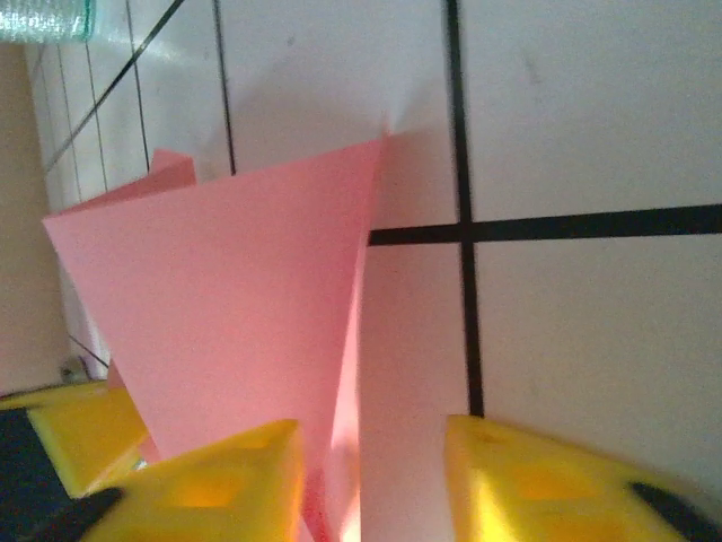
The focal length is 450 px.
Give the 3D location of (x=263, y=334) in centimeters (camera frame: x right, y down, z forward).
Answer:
(-2.7, 1.6, 12.4)

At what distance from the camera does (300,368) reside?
0.406 feet

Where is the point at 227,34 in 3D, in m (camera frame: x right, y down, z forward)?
(-0.046, -0.083, 0.153)

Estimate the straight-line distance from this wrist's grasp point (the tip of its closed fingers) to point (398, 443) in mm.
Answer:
24

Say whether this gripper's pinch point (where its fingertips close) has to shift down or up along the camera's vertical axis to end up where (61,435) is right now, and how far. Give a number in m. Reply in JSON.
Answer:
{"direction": "down", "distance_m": 0.021}

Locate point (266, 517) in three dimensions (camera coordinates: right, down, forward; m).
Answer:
(-0.015, 0.038, 0.069)

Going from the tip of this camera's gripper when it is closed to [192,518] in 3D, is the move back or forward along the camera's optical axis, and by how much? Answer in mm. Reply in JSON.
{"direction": "back", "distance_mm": 35}

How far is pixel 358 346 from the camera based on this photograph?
0.121m

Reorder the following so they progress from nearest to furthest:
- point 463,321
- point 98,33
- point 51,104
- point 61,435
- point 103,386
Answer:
point 463,321, point 61,435, point 103,386, point 98,33, point 51,104

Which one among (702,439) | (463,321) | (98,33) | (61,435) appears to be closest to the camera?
(702,439)

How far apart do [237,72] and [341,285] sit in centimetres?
8.8

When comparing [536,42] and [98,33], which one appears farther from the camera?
[98,33]

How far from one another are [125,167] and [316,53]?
19.9 centimetres

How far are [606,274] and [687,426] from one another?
2.5 centimetres

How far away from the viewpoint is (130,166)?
261 millimetres

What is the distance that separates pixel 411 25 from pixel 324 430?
104 mm

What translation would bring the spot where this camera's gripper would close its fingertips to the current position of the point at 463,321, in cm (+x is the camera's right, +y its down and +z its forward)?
(1.9, -2.5, 0.0)

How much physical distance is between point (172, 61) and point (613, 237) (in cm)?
19.4

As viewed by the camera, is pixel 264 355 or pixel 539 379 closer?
pixel 539 379

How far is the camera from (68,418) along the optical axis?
0.156 metres

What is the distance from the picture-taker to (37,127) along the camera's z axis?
52.7 cm

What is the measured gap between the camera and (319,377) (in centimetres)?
12.4

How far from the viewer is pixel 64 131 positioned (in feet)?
1.319

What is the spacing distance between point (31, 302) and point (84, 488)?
0.548 metres

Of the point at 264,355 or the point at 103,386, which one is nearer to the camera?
the point at 264,355

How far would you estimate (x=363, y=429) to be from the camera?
12.4cm

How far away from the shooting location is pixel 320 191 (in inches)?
4.36
